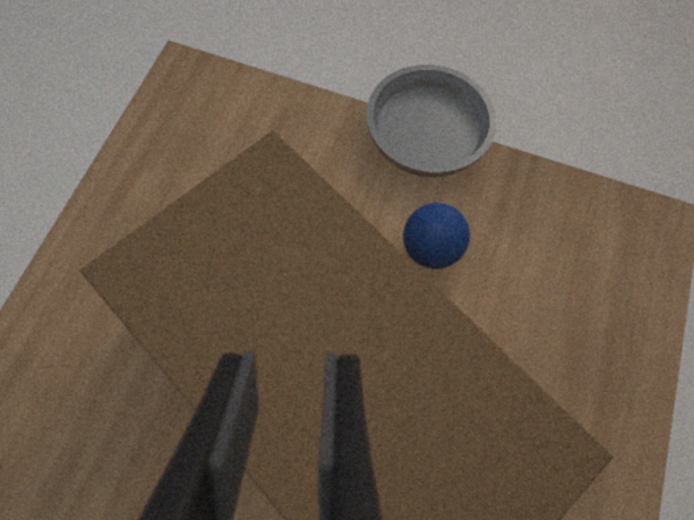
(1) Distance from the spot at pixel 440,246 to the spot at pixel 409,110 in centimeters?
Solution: 8
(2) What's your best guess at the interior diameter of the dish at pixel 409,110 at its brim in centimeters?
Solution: 5
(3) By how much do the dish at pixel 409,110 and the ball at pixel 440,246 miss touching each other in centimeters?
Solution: 2
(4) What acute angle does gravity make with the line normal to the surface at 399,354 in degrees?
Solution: 0
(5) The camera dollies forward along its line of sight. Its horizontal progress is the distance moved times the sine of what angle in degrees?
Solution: 23
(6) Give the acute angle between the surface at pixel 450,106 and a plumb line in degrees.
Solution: 90
